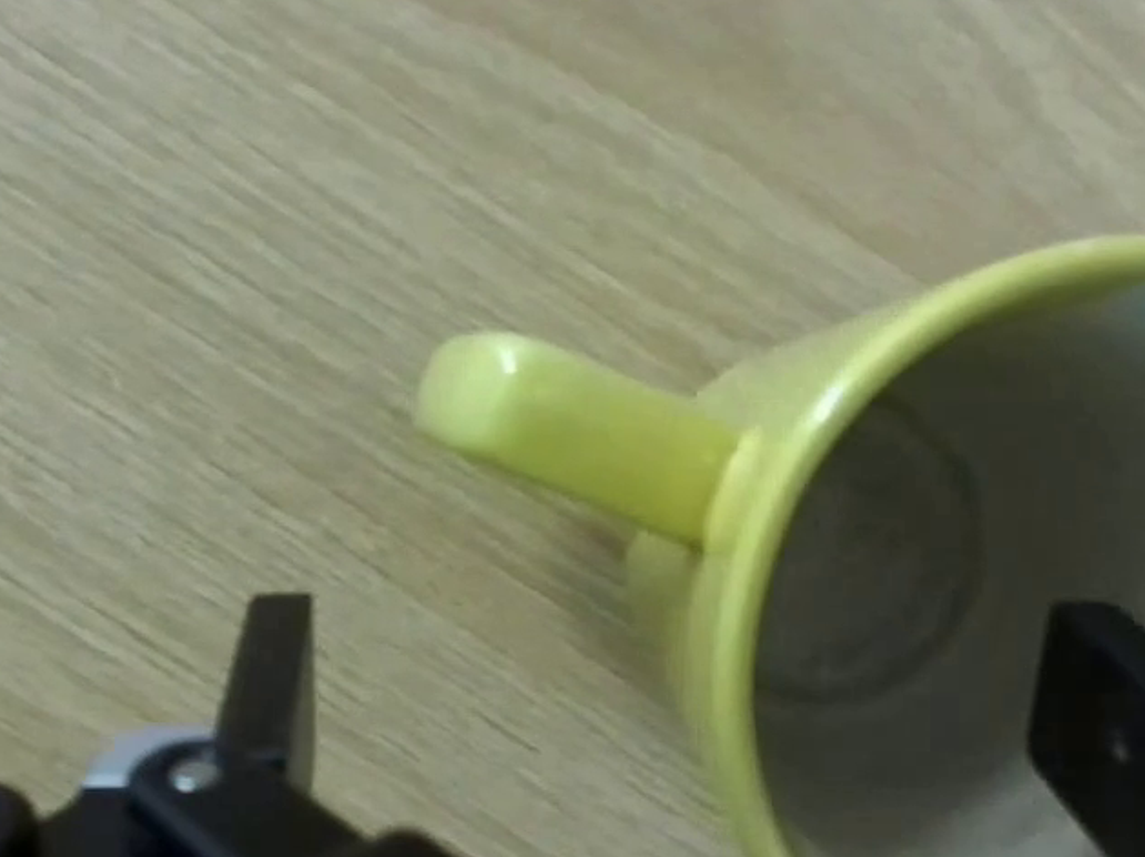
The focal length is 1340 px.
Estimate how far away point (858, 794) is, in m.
0.233
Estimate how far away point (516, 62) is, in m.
0.233
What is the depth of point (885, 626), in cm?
25.0
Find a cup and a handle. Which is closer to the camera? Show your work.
Cup: at (1142, 426), depth ~ 19.5 cm
Handle: at (528, 408), depth ~ 15.3 cm
Comparison: 15.3 < 19.5
Closer: handle
